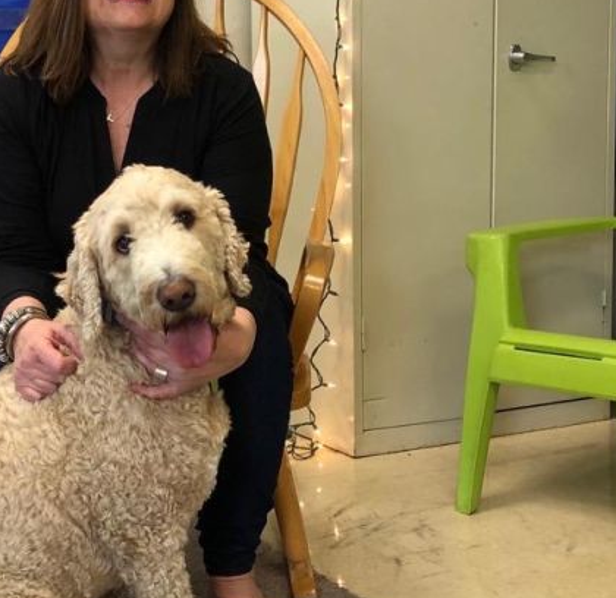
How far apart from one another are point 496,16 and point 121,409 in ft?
5.66

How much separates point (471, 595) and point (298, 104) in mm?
1025

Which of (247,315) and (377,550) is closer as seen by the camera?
(247,315)

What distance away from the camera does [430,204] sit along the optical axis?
277 centimetres

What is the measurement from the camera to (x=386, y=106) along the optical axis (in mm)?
2683

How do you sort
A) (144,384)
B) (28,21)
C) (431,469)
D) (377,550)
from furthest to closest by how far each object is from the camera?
(431,469)
(377,550)
(28,21)
(144,384)

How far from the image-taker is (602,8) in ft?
9.47

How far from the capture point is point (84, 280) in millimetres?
1395

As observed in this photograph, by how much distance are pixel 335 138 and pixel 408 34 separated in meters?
0.72

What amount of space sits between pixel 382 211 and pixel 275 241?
54cm

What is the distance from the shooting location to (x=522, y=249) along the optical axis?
9.43 feet

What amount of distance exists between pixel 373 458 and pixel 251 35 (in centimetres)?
119

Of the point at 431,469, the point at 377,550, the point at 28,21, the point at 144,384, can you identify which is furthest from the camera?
the point at 431,469

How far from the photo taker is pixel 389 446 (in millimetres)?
2806

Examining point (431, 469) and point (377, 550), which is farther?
point (431, 469)

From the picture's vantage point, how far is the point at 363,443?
278cm

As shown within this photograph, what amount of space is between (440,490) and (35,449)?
1.30m

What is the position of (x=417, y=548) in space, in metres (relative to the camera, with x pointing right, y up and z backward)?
(0.22, -0.50, -2.20)

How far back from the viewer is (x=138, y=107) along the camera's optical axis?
1.79 m

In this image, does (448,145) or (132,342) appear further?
(448,145)

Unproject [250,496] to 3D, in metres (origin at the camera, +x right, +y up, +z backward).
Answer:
(-0.09, -0.32, -1.78)

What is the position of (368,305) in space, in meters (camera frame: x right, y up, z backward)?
(0.15, -0.02, -2.73)

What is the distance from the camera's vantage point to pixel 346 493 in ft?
8.27
